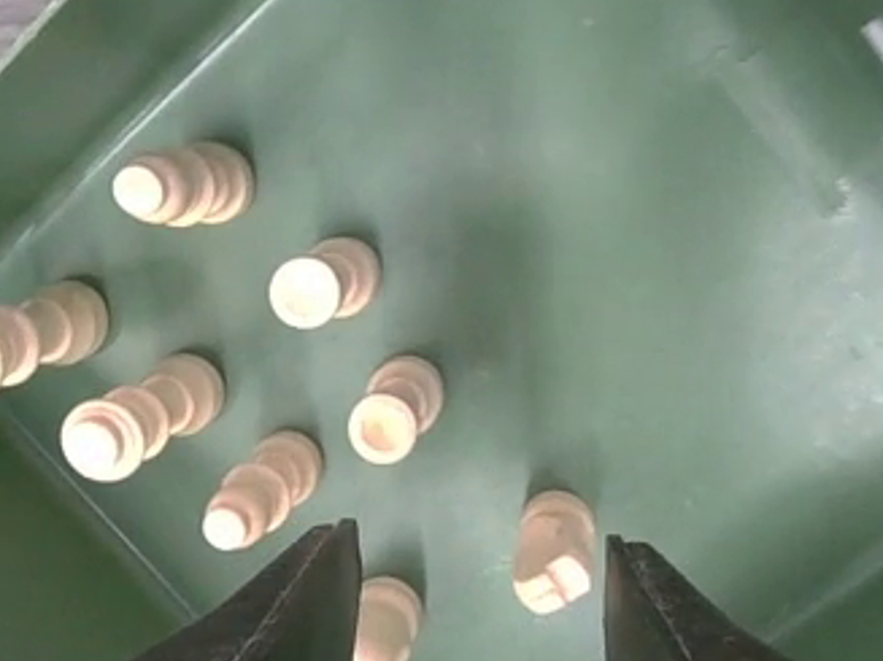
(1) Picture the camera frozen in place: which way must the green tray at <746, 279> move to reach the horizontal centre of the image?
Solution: Left
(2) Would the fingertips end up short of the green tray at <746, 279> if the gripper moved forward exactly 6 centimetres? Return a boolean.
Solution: True
